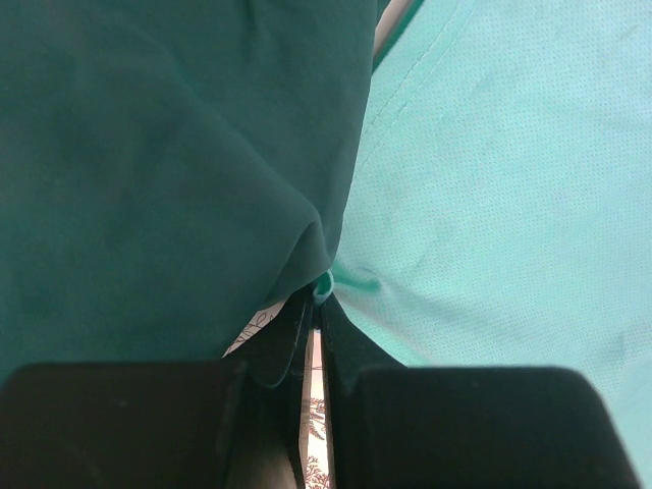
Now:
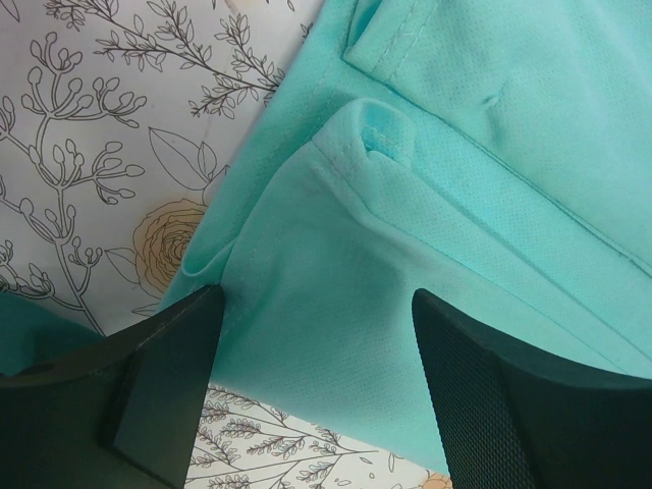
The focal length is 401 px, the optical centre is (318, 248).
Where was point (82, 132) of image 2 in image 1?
out of view
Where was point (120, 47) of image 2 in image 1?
out of view
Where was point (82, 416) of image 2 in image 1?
on the gripper
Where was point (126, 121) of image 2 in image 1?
out of view
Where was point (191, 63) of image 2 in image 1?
out of view
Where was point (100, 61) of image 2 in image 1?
out of view
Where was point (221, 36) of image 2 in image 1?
out of view
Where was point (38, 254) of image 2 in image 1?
out of view
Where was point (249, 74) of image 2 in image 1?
out of view
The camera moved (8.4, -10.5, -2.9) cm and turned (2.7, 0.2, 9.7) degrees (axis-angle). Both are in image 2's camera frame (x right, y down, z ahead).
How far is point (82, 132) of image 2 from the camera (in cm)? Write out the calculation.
Same point in image 1: out of view, so can't triangulate
Depth ~ 12.9 cm
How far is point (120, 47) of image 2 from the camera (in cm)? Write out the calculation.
Same point in image 1: out of view, so can't triangulate
Depth ~ 12.4 cm
